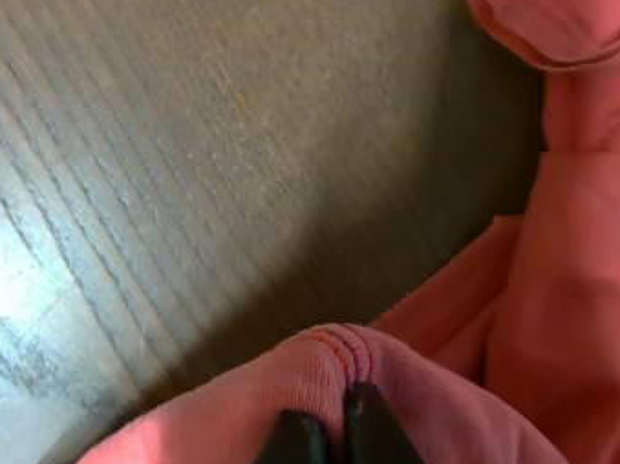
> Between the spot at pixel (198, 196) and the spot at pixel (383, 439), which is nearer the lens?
The spot at pixel (383, 439).
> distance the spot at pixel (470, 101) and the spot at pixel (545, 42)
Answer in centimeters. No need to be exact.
About 3 cm.
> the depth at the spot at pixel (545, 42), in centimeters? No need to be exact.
About 19 cm.
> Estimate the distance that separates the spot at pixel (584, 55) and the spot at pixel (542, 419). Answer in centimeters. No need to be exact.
About 12 cm.
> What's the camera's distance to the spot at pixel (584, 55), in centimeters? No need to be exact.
About 18 cm.
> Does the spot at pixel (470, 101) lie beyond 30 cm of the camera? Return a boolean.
False
